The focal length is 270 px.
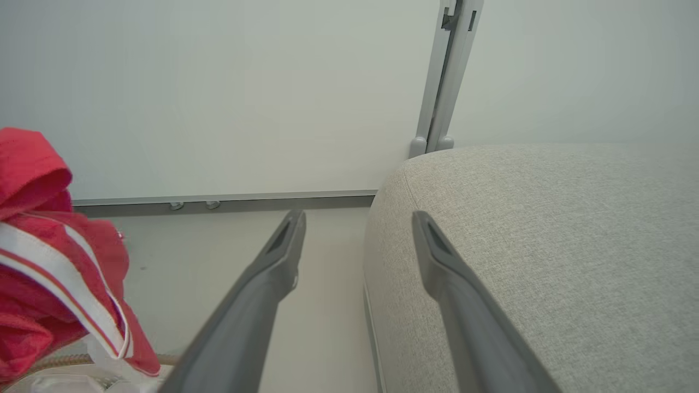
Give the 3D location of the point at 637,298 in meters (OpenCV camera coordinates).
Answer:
(0.205, 0.073, 0.179)

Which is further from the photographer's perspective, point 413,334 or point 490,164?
point 490,164

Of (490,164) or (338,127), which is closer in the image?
(490,164)

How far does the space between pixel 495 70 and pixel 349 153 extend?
36.8cm

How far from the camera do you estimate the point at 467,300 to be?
0.227 ft

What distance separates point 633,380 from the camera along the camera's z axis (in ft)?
0.47

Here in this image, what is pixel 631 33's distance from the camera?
53.5cm

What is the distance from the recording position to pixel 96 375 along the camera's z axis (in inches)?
13.14

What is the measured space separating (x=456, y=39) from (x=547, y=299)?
0.52 metres

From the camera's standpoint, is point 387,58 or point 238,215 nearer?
point 387,58

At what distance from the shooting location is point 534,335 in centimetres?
17.7

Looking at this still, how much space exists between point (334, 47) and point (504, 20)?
33.9 centimetres

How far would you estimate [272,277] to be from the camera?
0.08m

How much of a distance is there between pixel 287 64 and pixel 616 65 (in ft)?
2.43

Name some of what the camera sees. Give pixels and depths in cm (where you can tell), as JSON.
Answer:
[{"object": "red garment", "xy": [32, 179]}, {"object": "seat", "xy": [546, 229], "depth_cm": 23.7}]

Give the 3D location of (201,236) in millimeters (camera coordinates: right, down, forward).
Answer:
(-383, 106, 689)

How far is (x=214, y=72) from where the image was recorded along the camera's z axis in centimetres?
52.1

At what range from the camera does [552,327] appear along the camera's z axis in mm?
177
